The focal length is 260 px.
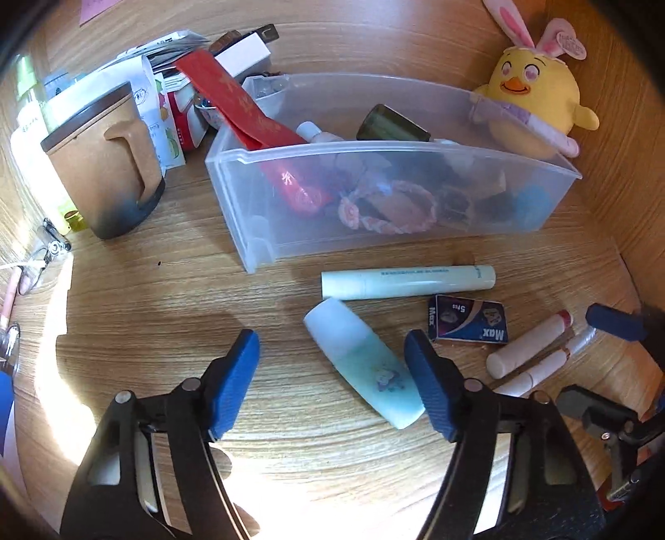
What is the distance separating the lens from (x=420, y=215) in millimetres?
141

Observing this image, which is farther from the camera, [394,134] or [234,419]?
[394,134]

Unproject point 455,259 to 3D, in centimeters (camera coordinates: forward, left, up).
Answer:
(15.7, -8.3, 0.6)

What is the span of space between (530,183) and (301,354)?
17.7 cm

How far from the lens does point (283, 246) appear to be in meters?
0.141

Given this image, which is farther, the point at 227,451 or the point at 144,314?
the point at 144,314

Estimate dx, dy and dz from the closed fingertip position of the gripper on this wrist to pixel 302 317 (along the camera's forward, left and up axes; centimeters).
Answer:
(0.1, 1.5, 0.9)

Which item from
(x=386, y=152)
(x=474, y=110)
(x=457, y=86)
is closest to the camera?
(x=386, y=152)

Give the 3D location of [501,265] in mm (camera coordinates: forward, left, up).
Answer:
(155, -122, 2)

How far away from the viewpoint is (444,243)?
0.538ft

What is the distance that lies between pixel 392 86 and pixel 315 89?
0.248ft

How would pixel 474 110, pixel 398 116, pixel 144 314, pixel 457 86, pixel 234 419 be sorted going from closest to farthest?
pixel 234 419, pixel 144 314, pixel 398 116, pixel 474 110, pixel 457 86

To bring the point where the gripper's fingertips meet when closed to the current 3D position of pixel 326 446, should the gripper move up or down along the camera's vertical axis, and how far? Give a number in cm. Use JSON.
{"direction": "down", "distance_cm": 4.5}

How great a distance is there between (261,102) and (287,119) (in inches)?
1.28

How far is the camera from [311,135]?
0.678 feet

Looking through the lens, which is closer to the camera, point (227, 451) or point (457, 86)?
point (227, 451)

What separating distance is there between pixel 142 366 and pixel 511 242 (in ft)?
0.890

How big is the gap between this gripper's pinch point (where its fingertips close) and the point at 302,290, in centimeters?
3.0

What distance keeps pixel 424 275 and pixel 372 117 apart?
13.4 cm

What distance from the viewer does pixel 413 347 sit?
10.0cm

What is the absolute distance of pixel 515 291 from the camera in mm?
143

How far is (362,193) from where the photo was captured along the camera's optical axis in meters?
0.117

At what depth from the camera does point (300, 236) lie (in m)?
0.136

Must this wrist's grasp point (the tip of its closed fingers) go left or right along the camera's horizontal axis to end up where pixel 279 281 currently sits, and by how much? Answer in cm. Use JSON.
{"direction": "left", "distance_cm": 3.0}

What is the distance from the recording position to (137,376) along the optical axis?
0.339 ft

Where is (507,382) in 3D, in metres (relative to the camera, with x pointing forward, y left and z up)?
(0.101, -0.092, -0.060)

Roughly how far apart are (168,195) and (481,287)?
25.7cm
